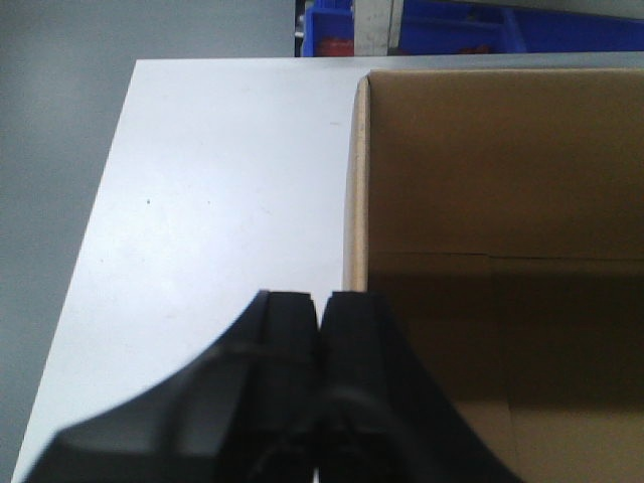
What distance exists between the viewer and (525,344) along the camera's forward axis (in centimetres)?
44.4

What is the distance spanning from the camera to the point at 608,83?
32.0cm

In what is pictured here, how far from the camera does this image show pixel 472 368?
434 millimetres

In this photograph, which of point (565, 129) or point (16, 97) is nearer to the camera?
point (565, 129)

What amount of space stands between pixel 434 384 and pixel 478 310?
412 mm

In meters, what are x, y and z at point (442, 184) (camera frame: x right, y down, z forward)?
(0.107, -0.028, 0.406)

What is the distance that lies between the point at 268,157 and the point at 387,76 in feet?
1.03

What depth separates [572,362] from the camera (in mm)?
434

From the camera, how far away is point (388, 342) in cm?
9.0

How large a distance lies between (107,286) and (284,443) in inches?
19.69

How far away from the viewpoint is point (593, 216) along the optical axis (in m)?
0.43

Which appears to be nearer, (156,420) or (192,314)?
(156,420)

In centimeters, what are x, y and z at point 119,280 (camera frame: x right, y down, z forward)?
(-20.2, 6.4, 52.8)

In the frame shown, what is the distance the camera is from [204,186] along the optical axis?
594 mm

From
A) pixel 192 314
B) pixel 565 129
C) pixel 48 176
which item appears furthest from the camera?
pixel 48 176

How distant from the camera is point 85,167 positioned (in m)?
1.53

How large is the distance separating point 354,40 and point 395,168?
1.130 ft

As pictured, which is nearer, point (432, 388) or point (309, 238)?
point (432, 388)

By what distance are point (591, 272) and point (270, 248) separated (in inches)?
12.67

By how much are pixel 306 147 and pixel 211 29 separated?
146.6 cm

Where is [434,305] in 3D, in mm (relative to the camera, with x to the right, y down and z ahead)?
(116, 81, 469)

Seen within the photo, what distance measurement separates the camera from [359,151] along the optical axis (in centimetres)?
27.8

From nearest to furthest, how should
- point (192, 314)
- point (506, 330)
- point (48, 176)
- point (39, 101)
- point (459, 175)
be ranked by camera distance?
point (459, 175) → point (506, 330) → point (192, 314) → point (48, 176) → point (39, 101)
